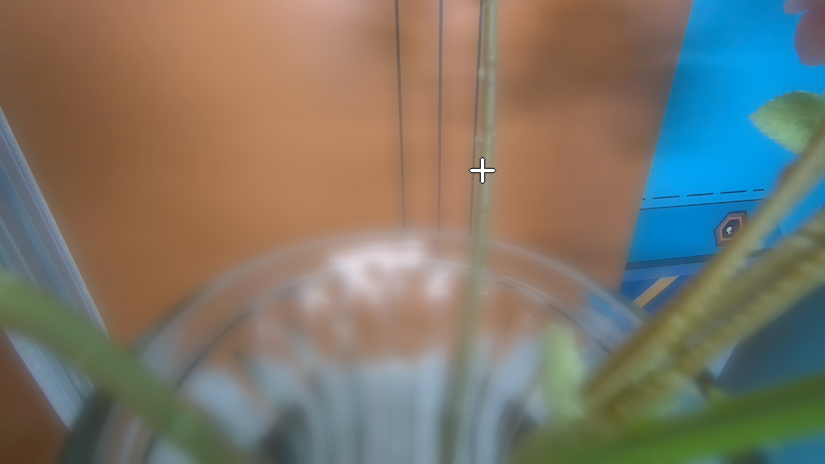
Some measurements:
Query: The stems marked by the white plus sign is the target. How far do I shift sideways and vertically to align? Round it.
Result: right: 0.08 metres, up: 0.01 metres
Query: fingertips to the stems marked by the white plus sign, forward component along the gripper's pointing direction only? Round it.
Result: approx. 0.25 metres
